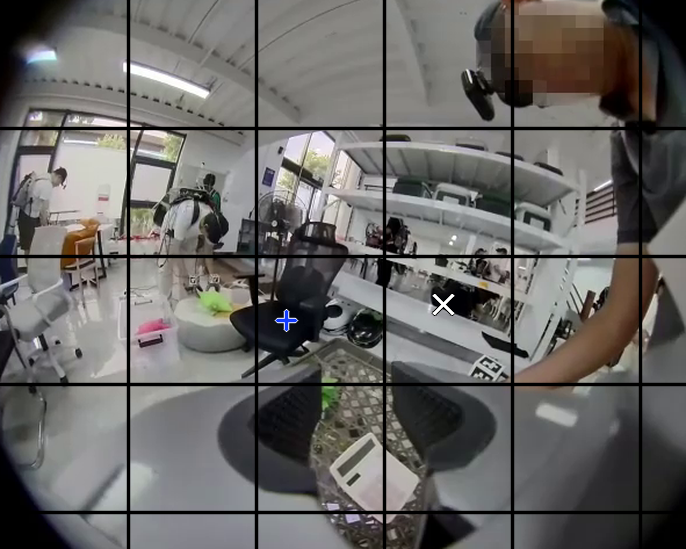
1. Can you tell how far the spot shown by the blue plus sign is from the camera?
In camera coordinates, the spot shown by the blue plus sign has a depth of 1.13m.
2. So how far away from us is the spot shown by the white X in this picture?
The distance from the camera to the spot shown by the white X is 1.99m.
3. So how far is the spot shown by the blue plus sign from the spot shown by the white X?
The spot shown by the blue plus sign and the spot shown by the white X are 1.87m apart.
